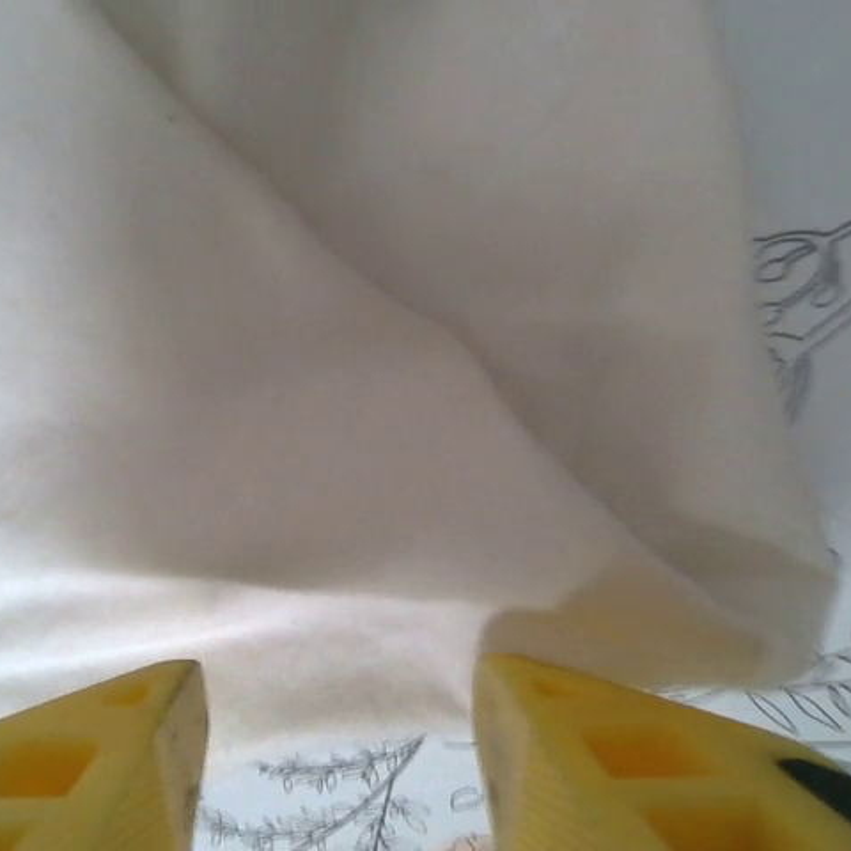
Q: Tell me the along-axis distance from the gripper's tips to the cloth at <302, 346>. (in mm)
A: 17
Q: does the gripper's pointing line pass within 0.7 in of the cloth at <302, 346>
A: No
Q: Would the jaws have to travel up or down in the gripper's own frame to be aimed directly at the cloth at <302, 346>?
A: up
